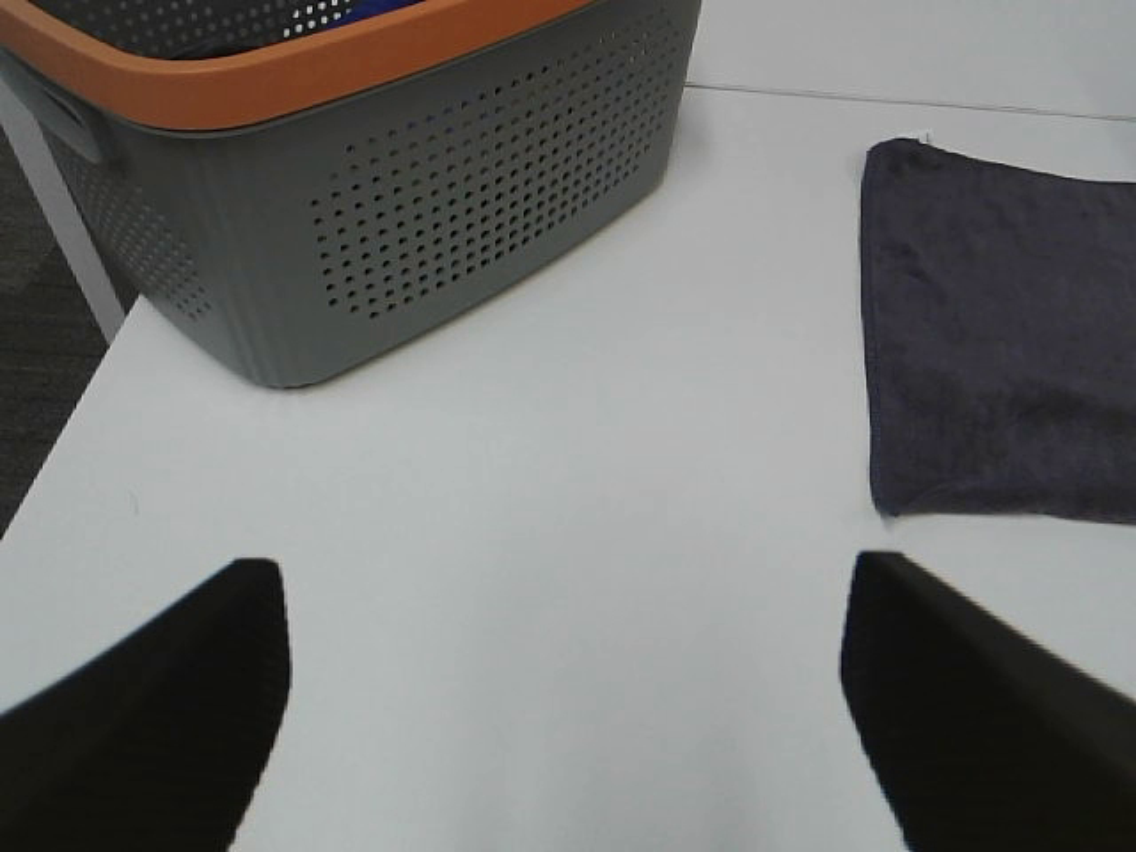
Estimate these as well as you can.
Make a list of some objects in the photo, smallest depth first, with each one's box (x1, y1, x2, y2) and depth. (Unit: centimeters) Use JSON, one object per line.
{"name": "gray plastic basket", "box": [4, 0, 699, 387], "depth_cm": 40.3}
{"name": "blue fabric item", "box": [861, 140, 1136, 524], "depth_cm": 54.9}

